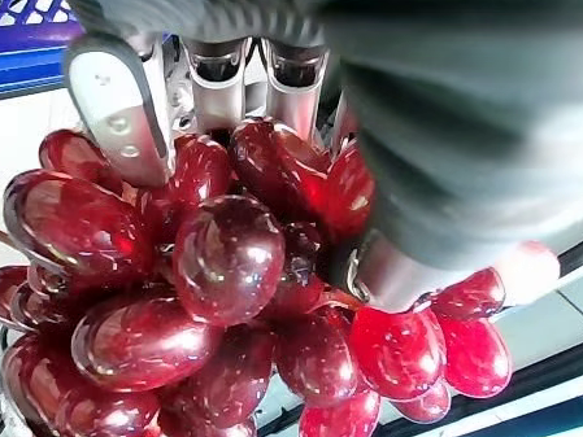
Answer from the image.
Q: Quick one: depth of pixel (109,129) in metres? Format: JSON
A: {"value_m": 0.090}
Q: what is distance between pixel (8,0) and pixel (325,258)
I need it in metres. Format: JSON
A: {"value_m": 0.428}
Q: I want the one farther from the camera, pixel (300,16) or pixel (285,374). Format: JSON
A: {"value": "pixel (285,374)"}
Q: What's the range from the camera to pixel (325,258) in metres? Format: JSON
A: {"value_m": 0.104}
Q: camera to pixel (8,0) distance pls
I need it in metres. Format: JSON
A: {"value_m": 0.367}
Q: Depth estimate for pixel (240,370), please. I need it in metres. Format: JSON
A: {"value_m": 0.106}
